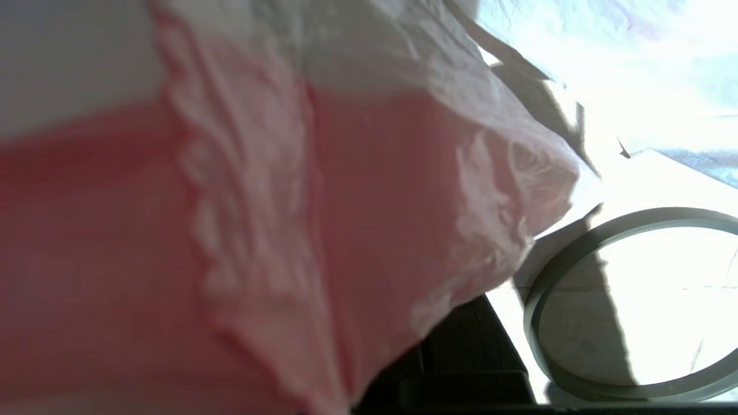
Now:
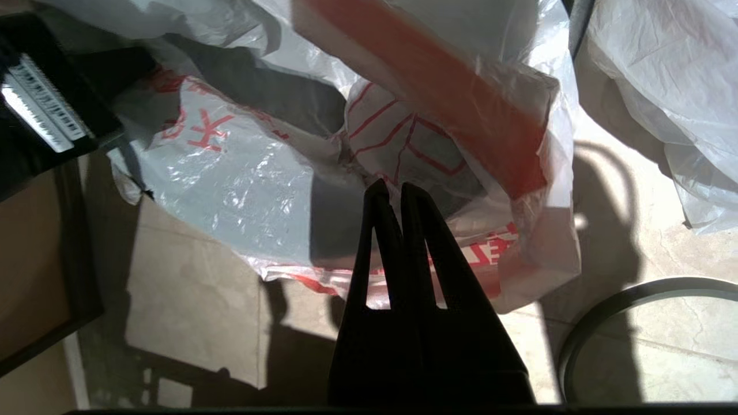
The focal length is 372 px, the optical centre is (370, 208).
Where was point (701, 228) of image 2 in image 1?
[639, 155]
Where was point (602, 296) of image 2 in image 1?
[552, 252]
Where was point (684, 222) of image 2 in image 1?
[622, 153]
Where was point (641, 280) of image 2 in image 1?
[591, 227]
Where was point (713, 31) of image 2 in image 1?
out of view
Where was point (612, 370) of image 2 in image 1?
[581, 323]
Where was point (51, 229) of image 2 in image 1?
out of view
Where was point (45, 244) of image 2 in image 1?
out of view
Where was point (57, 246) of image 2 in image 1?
out of view
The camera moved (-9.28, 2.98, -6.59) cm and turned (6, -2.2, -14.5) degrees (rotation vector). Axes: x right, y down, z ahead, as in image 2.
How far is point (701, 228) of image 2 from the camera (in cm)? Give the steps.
In image 1: (639, 155)
Lens distortion: small
With the camera's turn undone = (639, 155) rotated by (-6, 2.2, 14.5) degrees = (661, 266)
Shift in x = 661 - 701 = -40 px
Pixels from centre = 661 - 370 = 291 px
Depth = (focal length * move right - pixels from centre * move ahead) / shift = (372 * (-9.28) - 291 * (-6.59)) / (-40) = (-3452.16 - (-1917.69)) / (-40) = -1534.47 / (-40) = 38.4 cm
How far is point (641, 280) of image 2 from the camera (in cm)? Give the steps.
In image 1: (591, 227)
Lens distortion: small
With the camera's turn undone = (591, 227) rotated by (-6, 2.2, 14.5) degrees = (598, 326)
Shift in y = 326 - 280 = 46 px
Pixels from centre = 326 - 208 = 118 px
Depth = (focal length * move down - pixels from centre * move ahead) / shift = (372 * 2.98 - 118 * (-6.59)) / 46 = (1108.56 - (-777.62)) / 46 = 1886.18 / 46 = 41.0 cm
